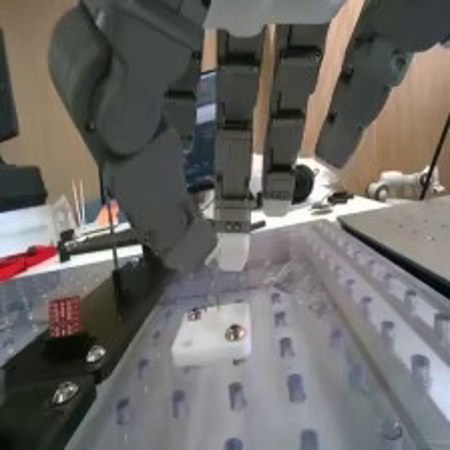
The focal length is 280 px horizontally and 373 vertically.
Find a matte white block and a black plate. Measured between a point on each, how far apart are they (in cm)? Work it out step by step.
Matte white block: at (205, 348), depth ≈ 13.2 cm
Black plate: at (35, 402), depth ≈ 11.6 cm
Difference across the image ≈ 7.3 cm
Depth difference = 13.2 − 11.6 = 1.6 cm
Straight-line distance = √(difference across the image² + depth difference²) = √(7.3² + 1.6²) = 7.5 cm
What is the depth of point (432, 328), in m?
0.124
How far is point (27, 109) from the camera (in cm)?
267.9
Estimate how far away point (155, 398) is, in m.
0.117
